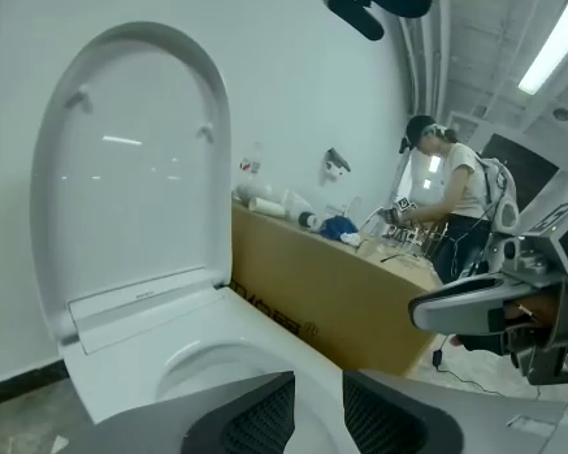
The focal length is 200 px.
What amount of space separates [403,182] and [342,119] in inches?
128.30

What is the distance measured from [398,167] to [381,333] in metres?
3.81

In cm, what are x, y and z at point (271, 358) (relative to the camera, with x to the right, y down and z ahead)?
(-3.2, 25.5, 33.1)

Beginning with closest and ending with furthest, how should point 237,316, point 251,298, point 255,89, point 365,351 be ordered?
point 365,351
point 237,316
point 251,298
point 255,89

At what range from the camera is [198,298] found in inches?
15.95

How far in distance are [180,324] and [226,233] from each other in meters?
0.23

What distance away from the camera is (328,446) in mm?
209

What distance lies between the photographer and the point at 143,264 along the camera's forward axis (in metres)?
0.35

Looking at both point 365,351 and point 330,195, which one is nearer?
point 365,351

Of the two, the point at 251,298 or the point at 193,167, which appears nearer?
the point at 193,167

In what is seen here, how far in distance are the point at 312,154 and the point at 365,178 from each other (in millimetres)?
1151

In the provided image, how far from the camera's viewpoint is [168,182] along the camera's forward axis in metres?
0.38

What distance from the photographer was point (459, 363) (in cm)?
85.0

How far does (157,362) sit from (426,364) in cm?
142.3

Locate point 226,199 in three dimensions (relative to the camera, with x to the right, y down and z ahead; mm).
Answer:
(-134, -66, 464)

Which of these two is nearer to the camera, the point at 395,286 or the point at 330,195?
the point at 395,286

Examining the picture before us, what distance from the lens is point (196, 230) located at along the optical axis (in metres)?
0.45

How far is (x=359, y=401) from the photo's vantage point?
0.220ft

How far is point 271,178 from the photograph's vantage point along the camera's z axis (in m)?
0.98

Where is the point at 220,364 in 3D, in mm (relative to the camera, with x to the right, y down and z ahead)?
(-164, 321, 391)

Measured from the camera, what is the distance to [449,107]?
7.048ft

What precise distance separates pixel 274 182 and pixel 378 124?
157.5cm

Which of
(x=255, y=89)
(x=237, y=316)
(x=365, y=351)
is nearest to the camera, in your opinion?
(x=365, y=351)
